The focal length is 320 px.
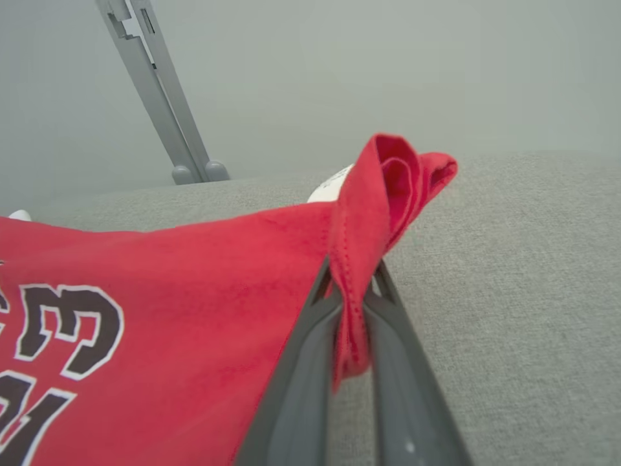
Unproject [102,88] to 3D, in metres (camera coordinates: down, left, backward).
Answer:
(-0.246, 0.353, -0.562)

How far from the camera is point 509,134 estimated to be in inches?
23.76

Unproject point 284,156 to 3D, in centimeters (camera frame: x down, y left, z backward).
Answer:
(-15.3, 4.9, -64.1)

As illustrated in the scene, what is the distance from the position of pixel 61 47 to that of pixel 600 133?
1.012m

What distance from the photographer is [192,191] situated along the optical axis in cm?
32.7

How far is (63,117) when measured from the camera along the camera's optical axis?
59.2 cm

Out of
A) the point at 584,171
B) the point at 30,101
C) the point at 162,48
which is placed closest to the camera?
the point at 584,171

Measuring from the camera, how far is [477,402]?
5.31 inches

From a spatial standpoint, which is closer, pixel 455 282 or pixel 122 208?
pixel 455 282

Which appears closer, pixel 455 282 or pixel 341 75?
pixel 455 282

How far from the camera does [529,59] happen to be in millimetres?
515

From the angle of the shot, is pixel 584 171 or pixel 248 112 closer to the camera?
pixel 584 171

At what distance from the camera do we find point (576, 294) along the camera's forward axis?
16.8 cm

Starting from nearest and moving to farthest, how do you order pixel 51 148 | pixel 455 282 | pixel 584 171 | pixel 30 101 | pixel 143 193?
pixel 455 282
pixel 584 171
pixel 143 193
pixel 30 101
pixel 51 148

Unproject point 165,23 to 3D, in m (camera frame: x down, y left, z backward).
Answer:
(-0.322, 0.222, -0.498)

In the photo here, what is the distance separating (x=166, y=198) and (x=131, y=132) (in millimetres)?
380

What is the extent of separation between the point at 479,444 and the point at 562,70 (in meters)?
0.679

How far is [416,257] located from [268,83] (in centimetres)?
46.3

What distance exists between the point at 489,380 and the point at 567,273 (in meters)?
0.096

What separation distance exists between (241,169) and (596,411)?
2.074 ft

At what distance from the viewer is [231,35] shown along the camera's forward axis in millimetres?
505

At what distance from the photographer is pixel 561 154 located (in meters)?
0.306

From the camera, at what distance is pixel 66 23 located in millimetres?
498
